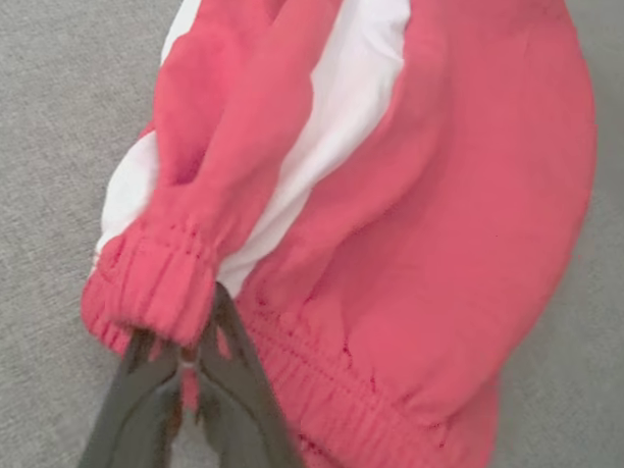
lens-to-pixel 88,155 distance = 6.4 inches.
distance from camera to pixel 16,398 = 4.7 inches.
estimated depth of pixel 109,33 = 7.8 inches.
closer to camera (pixel 566,309 vs pixel 9,368) = Pixel 9,368.
pixel 19,392 distance from lens = 4.7 inches.
